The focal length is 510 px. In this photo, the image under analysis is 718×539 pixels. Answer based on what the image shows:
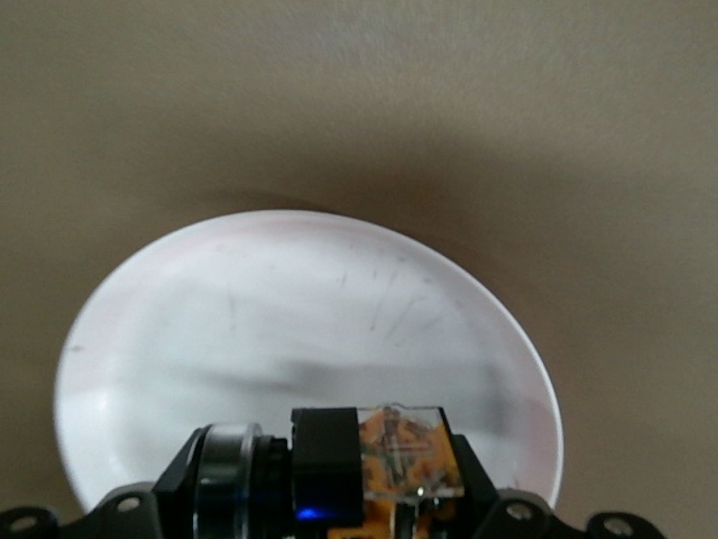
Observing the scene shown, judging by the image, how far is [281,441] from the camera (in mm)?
130

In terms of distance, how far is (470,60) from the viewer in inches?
6.08

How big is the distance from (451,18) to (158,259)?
0.12m

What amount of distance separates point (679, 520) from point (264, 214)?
0.655ft

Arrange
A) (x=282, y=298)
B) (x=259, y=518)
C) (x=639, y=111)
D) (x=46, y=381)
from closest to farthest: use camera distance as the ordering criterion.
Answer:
(x=259, y=518), (x=639, y=111), (x=282, y=298), (x=46, y=381)

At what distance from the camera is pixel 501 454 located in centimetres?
18.7

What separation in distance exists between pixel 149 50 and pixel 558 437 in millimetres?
188

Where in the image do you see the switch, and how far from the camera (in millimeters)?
(366, 478), 120 millimeters

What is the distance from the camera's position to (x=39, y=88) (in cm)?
17.1

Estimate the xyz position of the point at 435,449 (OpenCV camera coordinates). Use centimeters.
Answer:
(2.0, 4.7, 13.2)

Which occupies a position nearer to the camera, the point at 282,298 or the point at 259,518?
the point at 259,518

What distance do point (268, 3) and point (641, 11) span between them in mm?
112

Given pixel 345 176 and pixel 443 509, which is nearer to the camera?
pixel 443 509

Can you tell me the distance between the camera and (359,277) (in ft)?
0.58

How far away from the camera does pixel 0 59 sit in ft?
0.56

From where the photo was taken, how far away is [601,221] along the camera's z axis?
0.541ft

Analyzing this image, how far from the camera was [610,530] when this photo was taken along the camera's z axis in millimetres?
99

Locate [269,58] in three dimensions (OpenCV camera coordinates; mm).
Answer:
(-28, -67, 160)
